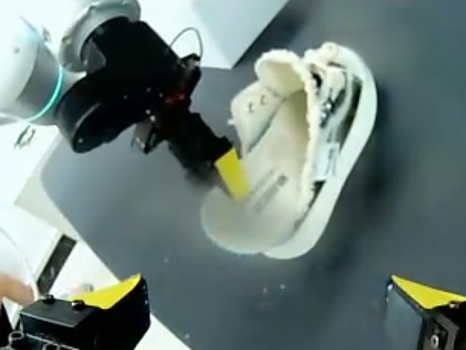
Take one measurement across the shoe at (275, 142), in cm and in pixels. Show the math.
Actual size ≈ 12.4 cm
Opposite edges: (231, 122), (347, 177)
Size in the image = √((347 − 231)² + (177 − 122)²) = 128 px
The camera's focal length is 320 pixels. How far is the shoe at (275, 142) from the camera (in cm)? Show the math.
Distance from the camera = focal length × actual size ÷ size in the image = 320 × 12.4 ÷ 128 = 31.0 cm
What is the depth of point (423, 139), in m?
0.321
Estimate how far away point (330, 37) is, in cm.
47.0
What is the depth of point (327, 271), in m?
0.289
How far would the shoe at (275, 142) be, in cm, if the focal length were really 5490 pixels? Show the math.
Distance from the camera = focal length × actual size ÷ size in the image = 5490 × 12.4 ÷ 128 = 531.8 cm
